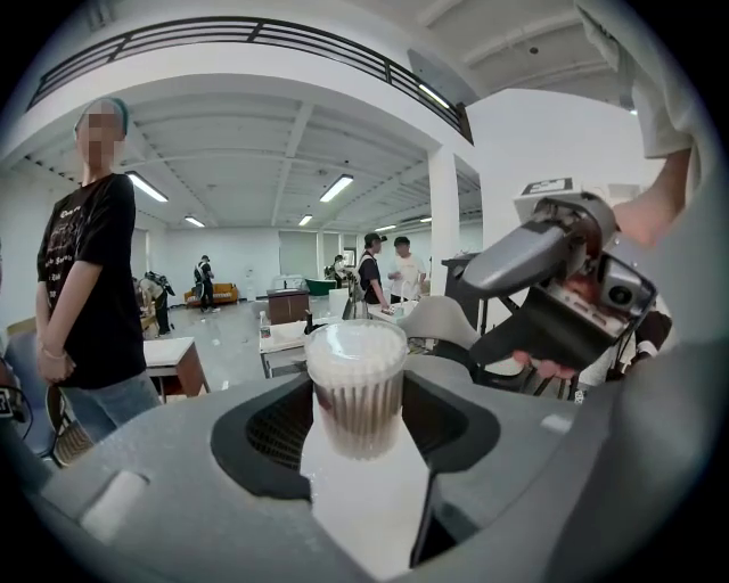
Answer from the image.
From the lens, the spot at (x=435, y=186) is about 5.6 feet away.
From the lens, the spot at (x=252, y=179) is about 8.3 feet away.
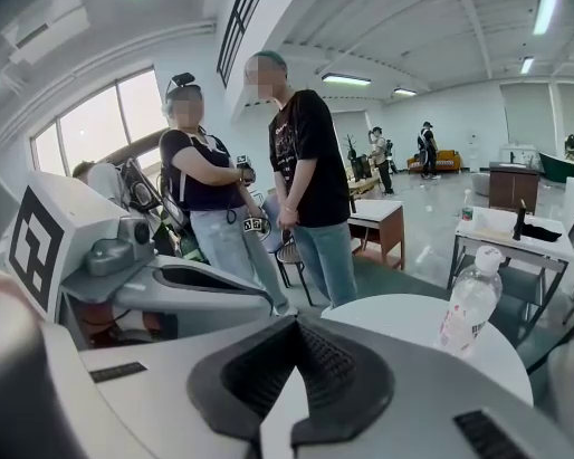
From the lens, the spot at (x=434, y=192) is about 9.4 feet away.
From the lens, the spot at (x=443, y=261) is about 4.5 feet away.
